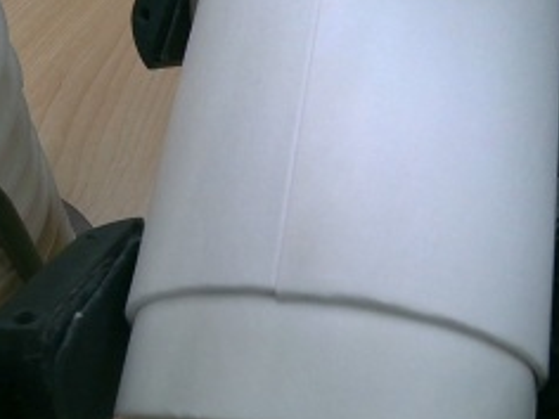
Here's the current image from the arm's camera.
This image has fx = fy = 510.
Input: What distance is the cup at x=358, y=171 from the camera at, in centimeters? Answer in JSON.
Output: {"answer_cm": 6.1}
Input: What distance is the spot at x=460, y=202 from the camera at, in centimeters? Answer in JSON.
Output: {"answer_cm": 6.2}
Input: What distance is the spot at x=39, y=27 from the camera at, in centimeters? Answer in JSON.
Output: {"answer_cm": 28.3}
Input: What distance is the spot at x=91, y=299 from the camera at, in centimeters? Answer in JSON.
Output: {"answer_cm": 7.3}
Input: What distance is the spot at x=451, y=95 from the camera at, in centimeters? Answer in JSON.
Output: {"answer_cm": 6.4}
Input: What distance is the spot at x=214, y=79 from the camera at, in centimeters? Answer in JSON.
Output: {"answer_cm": 7.1}
